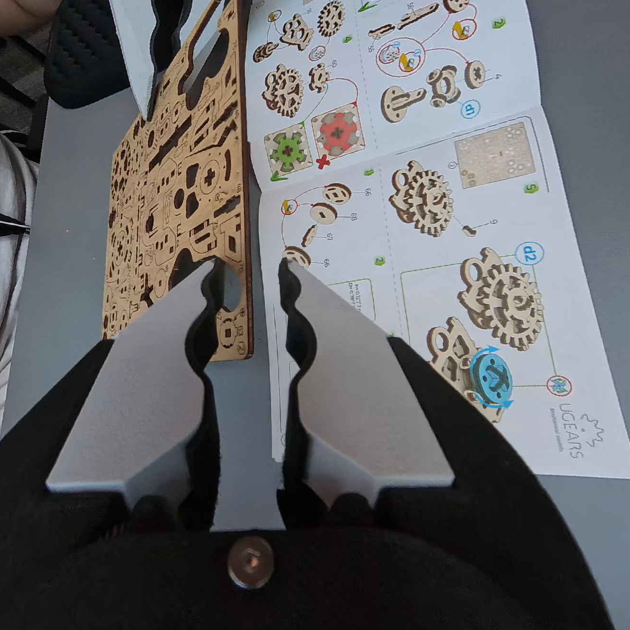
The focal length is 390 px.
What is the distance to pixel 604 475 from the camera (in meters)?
0.161

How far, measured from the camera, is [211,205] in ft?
0.524

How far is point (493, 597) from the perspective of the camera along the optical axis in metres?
0.053

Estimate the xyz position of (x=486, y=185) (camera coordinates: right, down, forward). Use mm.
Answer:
(74, -59, 185)

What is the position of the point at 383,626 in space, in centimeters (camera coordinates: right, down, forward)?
(0.7, 3.6, 4.9)

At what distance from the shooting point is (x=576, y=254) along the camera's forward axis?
173 millimetres

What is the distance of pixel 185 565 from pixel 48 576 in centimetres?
1.7

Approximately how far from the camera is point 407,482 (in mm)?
68

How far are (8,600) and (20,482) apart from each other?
2.0cm

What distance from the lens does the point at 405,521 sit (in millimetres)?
63

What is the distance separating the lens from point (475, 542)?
62 mm

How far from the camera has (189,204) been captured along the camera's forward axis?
173 millimetres

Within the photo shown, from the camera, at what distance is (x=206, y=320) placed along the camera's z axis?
0.099m

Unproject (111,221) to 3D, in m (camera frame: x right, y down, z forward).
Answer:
(-0.153, -0.070, 0.261)

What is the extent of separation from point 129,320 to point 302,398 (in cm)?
17.8
